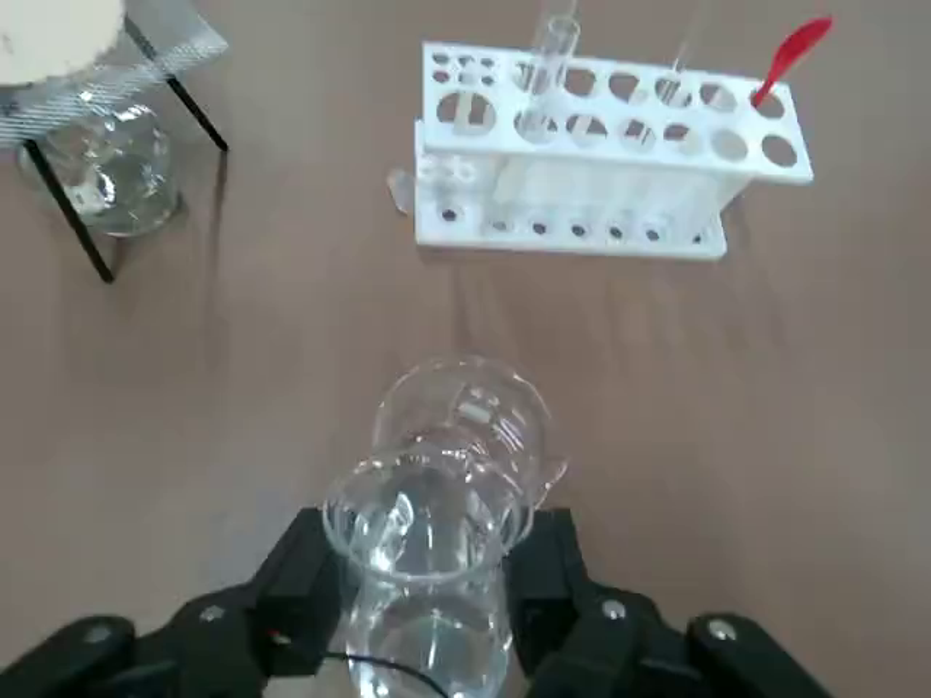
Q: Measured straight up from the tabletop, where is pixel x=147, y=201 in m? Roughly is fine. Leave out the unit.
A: 0.02
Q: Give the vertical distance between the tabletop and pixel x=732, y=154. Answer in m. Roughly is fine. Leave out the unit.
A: 0.09
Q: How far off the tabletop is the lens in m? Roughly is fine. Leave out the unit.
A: 0.33
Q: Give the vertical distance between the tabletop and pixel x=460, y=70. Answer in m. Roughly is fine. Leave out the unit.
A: 0.10
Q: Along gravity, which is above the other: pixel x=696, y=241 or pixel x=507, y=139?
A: pixel x=507, y=139
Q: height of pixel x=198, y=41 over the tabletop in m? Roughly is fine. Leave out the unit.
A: 0.13
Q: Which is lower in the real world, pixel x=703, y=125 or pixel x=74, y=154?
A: pixel x=74, y=154
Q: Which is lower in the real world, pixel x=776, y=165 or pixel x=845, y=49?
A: pixel x=845, y=49
